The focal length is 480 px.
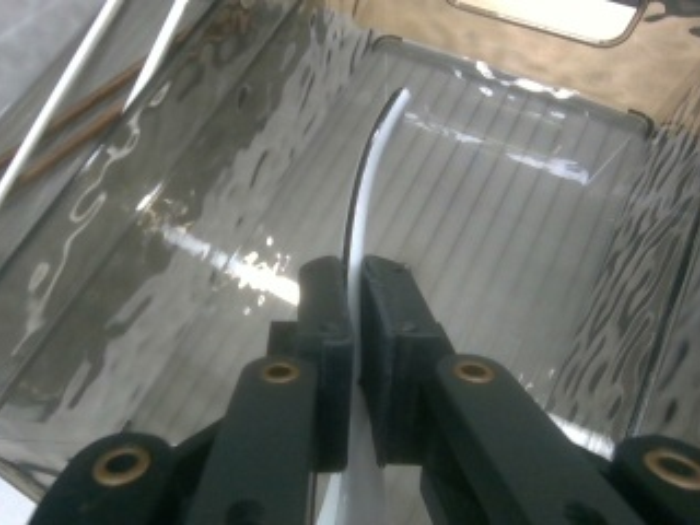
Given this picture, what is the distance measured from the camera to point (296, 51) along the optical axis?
198mm

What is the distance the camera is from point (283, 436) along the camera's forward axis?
0.057 m

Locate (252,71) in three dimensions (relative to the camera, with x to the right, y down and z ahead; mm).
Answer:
(-37, -72, 176)

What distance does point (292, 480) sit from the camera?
50mm

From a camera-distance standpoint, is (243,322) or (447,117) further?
(447,117)

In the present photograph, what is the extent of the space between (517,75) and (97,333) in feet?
0.768

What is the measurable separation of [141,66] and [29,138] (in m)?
0.076

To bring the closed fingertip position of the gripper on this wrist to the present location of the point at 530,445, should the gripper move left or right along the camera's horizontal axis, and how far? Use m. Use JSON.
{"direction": "right", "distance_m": 0.022}

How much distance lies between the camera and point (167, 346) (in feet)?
0.667

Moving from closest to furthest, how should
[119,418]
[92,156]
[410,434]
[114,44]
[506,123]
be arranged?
[410,434] < [92,156] < [119,418] < [506,123] < [114,44]

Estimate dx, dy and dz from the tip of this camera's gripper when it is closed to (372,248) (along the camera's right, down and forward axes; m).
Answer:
(0.011, -0.013, 0.110)

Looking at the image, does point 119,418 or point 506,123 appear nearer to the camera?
point 119,418

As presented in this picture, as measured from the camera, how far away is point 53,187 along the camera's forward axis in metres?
0.245

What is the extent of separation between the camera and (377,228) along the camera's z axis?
0.227 m

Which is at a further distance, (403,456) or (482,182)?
(482,182)

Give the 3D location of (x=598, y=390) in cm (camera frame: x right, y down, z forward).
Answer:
(7.7, 4.0, 15.5)

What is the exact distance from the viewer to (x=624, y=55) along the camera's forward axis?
0.223 m

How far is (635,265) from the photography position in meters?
0.176

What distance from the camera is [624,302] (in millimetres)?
168

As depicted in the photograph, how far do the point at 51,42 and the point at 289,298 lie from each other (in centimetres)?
22.9

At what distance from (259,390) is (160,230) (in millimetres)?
119

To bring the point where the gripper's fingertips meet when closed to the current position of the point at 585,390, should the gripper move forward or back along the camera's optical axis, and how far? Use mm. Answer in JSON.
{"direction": "forward", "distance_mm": 53}

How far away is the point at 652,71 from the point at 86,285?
24.9cm

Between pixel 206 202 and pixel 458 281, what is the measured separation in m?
0.114

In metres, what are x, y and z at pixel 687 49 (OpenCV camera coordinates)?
(0.138, -0.088, 0.208)

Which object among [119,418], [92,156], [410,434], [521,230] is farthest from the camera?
[521,230]

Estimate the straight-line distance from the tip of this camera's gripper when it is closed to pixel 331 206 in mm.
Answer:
125
